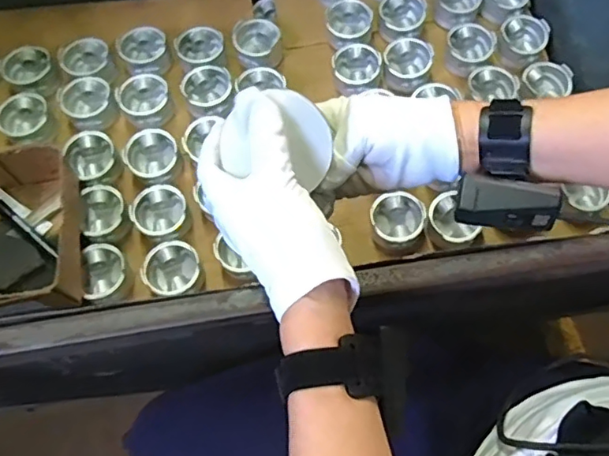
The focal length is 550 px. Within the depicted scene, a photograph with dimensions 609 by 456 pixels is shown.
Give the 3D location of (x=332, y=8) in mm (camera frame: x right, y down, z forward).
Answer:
(48, -374, 918)

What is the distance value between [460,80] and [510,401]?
0.615 meters

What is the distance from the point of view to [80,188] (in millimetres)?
831

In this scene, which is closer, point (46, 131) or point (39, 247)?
point (39, 247)

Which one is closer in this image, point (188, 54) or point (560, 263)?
point (560, 263)

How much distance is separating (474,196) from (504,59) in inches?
24.25

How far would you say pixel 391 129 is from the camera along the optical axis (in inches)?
15.73

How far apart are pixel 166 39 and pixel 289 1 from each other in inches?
8.96

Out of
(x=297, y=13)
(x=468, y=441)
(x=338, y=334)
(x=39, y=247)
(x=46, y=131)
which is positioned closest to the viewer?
(x=338, y=334)

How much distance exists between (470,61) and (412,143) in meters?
0.546

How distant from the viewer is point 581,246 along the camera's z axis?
393mm

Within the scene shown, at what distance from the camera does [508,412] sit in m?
0.425

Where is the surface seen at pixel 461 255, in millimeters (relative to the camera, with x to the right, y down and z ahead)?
(114, 20, 395)

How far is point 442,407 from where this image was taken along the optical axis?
0.477 meters

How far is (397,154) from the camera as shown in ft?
1.323

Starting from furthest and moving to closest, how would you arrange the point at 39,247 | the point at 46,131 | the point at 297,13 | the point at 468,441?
the point at 297,13, the point at 46,131, the point at 39,247, the point at 468,441

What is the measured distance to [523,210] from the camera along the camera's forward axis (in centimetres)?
37.3

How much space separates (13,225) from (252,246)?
1.835ft

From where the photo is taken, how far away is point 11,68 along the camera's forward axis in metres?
0.908

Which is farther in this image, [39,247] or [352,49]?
[352,49]

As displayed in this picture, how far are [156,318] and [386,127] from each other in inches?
8.33

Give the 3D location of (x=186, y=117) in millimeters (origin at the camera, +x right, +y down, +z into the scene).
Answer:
(-188, -178, 885)

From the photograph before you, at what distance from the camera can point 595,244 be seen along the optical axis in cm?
39.5
